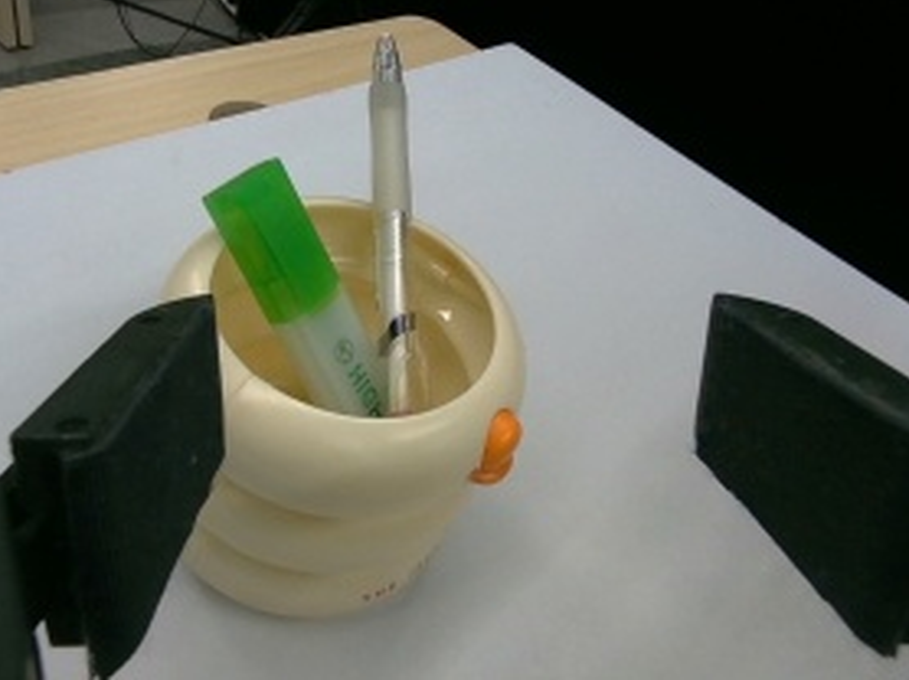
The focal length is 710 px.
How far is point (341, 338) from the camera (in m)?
0.203
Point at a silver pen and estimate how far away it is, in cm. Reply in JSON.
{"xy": [387, 86], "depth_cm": 20.8}
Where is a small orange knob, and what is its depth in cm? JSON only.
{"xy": [505, 433], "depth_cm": 17.7}
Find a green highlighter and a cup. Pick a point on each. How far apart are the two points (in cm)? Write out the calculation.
Green highlighter: at (259, 210), depth ≈ 18.5 cm
Cup: at (341, 488), depth ≈ 16.3 cm
Gap in the image plane ≈ 7.0 cm
Depth gap = 18.5 - 16.3 = 2.2 cm
Total distance = √(gap in the image plane² + depth gap²) = √(7.0² + 2.2²) = 7.3 cm
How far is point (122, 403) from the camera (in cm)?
7.0
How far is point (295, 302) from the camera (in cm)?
19.1
